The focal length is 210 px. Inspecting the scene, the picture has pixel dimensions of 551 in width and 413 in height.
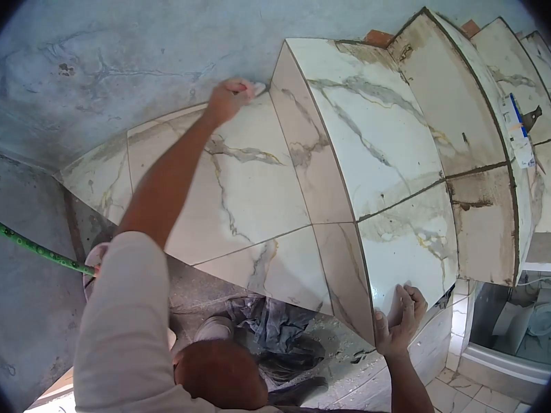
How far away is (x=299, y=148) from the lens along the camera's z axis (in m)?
0.448

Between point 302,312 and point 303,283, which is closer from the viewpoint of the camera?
point 303,283

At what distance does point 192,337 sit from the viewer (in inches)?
20.69

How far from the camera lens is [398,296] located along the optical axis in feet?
1.023

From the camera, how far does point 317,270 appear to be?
19.54 inches

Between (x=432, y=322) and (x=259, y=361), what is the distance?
854 millimetres

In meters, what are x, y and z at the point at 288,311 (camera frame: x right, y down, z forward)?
(0.037, 0.304, 0.560)

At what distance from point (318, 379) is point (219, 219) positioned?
2.236ft

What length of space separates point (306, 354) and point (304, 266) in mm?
307

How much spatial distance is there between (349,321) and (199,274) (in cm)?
41.5

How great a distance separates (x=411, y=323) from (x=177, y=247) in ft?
1.631

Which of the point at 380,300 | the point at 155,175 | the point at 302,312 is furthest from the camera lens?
the point at 302,312

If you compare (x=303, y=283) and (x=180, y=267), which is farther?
(x=180, y=267)

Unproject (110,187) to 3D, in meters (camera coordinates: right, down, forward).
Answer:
(-0.414, -0.049, 0.414)

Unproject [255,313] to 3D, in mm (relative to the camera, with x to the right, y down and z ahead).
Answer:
(-56, 297, 533)

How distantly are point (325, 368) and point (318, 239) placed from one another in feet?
1.743

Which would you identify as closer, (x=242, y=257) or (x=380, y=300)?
(x=380, y=300)

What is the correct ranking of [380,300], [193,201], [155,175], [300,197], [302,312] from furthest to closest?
[302,312] > [300,197] > [193,201] > [380,300] > [155,175]

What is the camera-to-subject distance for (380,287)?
12.24 inches

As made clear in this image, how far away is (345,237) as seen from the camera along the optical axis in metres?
0.357

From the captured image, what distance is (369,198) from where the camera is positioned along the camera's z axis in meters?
0.320

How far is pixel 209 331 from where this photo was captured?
0.499m

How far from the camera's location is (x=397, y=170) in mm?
345
